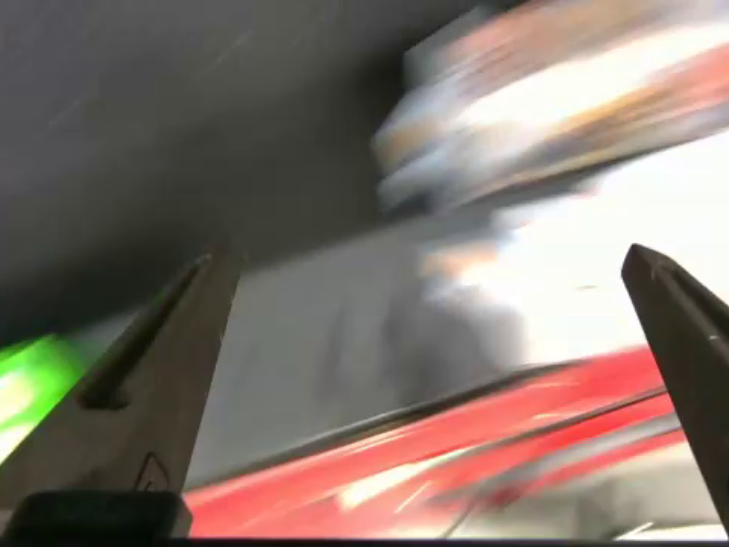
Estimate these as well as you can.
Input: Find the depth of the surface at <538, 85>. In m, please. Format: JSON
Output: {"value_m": 0.293}
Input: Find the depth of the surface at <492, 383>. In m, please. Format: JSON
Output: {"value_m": 0.320}
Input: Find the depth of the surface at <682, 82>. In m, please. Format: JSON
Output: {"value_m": 0.295}
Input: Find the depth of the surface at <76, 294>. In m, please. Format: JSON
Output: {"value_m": 0.411}
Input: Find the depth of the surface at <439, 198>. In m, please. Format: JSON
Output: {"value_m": 0.359}
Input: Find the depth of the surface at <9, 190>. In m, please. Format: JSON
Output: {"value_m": 0.419}
